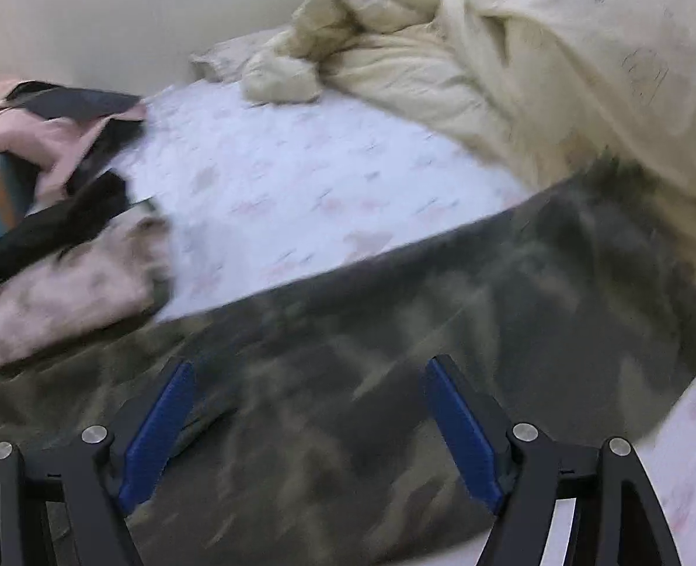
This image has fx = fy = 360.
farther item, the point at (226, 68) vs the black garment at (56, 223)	point at (226, 68)
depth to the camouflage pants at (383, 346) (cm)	28.9
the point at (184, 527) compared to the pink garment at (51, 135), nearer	point at (184, 527)
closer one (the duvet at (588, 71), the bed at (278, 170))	duvet
